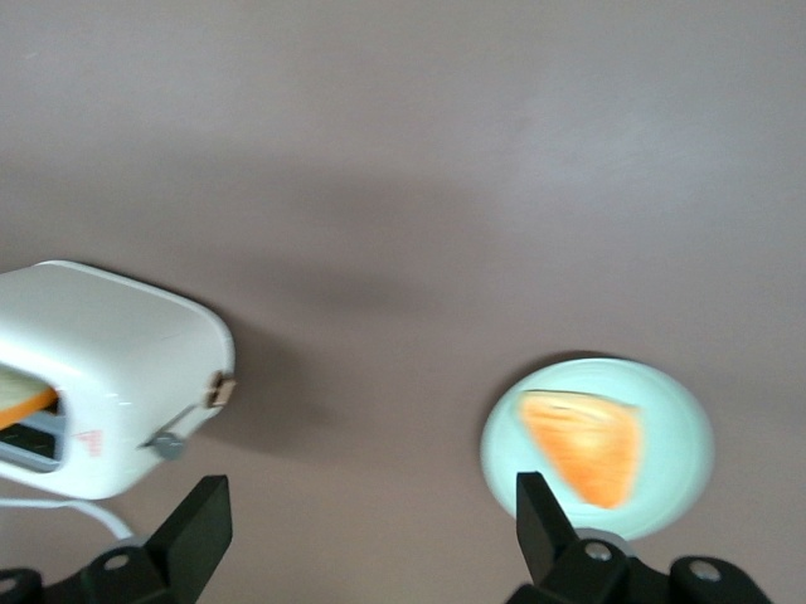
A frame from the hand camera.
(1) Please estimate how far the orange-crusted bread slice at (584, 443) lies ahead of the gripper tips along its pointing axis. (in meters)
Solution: 0.266 meters
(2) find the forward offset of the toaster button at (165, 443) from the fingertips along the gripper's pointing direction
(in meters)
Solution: 0.210 meters
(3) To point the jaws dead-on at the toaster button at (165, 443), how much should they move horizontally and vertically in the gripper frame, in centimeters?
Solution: Left: 18.0 centimeters, then down: 8.4 centimeters
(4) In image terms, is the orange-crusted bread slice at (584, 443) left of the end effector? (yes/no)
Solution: No
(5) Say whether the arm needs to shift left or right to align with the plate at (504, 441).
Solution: Right
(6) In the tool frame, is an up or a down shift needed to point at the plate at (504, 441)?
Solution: Down
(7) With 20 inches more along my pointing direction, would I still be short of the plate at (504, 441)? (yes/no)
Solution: No
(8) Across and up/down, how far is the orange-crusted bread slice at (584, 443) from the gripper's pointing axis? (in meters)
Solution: Right: 0.166 meters, then down: 0.107 meters
